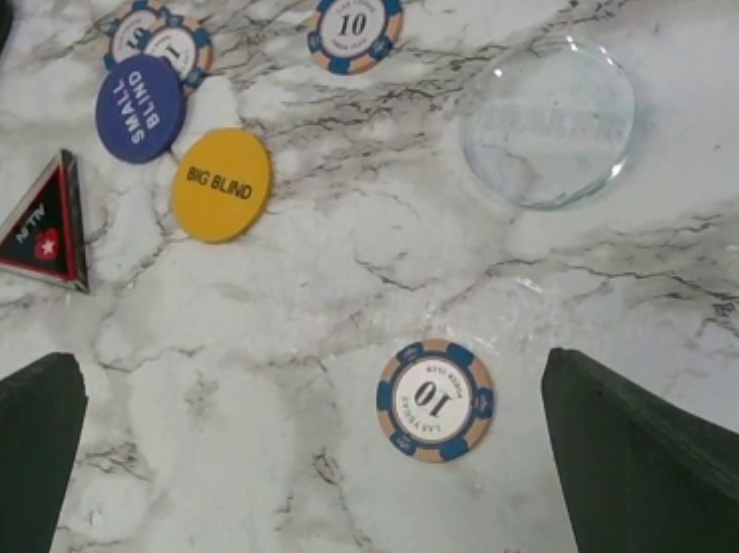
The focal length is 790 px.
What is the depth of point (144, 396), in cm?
31.5
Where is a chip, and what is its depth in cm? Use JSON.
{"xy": [433, 398], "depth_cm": 25.7}
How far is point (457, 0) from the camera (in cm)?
28.7
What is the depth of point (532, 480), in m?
0.24
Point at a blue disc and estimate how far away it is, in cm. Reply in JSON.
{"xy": [142, 110], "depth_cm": 33.9}
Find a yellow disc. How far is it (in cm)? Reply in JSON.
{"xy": [222, 189], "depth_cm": 31.3}
